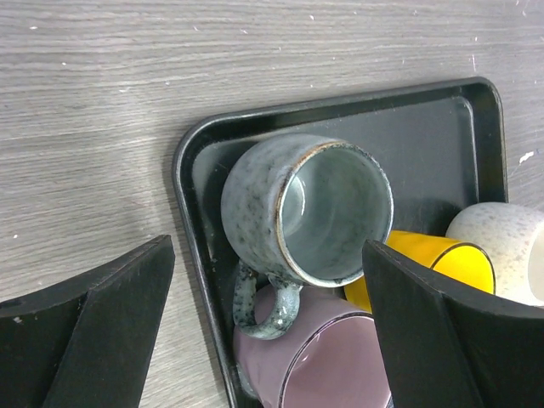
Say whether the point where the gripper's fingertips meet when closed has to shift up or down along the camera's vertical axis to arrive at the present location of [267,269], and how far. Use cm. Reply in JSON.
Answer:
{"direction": "down", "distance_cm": 1.9}

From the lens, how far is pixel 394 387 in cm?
11.0

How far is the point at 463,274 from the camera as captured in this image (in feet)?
0.78

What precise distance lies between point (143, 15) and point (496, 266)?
0.33m

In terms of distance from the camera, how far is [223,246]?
9.50 inches

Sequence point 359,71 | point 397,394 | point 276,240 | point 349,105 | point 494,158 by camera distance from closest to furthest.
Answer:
point 397,394
point 276,240
point 349,105
point 359,71
point 494,158

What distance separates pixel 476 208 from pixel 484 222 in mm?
24

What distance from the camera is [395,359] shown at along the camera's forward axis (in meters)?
0.11

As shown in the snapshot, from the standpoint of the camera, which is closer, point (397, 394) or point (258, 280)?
point (397, 394)

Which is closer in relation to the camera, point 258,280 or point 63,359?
point 63,359

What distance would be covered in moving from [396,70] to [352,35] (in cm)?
5.7

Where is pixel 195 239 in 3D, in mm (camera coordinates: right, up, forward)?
(-48, -21, 209)

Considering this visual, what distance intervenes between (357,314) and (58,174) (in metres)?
0.19

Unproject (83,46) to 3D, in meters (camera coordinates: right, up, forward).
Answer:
(-0.111, 0.094, 0.193)

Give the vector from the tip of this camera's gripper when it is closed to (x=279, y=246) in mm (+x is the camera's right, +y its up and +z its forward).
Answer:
(6, -4, 15)

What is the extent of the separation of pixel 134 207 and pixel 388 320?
0.545 ft

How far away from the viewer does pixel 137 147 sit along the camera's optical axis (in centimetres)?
21.1

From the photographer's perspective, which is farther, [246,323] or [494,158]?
[494,158]

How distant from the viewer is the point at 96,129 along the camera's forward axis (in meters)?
0.20

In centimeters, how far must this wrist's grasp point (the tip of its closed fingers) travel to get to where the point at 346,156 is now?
7.9

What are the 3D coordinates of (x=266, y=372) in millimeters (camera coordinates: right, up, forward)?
(-3, -96, 190)

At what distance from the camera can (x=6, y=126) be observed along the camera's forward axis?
180mm

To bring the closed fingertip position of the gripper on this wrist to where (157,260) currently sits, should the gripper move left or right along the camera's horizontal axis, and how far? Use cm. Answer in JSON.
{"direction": "left", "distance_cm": 4.2}

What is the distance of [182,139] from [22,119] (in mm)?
87

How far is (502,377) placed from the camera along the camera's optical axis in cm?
6.2

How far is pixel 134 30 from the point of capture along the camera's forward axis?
204 mm

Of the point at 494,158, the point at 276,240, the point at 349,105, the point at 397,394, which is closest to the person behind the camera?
the point at 397,394
